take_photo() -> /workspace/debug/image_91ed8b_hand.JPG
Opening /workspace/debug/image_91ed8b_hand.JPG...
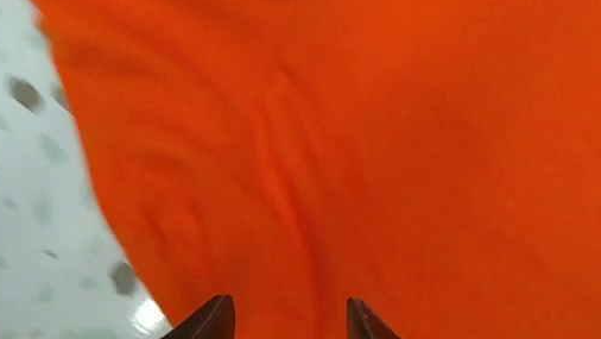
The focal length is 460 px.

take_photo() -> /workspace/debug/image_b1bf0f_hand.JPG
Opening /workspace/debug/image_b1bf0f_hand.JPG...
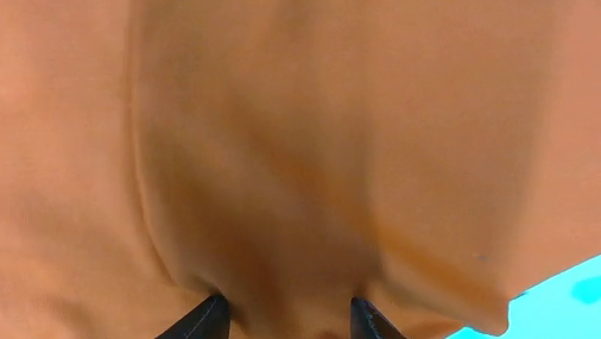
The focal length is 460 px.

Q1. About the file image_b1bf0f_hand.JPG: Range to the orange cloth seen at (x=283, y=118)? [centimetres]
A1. 12.0

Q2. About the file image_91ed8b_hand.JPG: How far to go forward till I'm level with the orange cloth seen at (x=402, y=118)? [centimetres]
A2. 13.3

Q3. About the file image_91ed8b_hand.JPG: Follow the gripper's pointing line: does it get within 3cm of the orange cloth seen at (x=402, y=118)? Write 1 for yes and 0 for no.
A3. 0

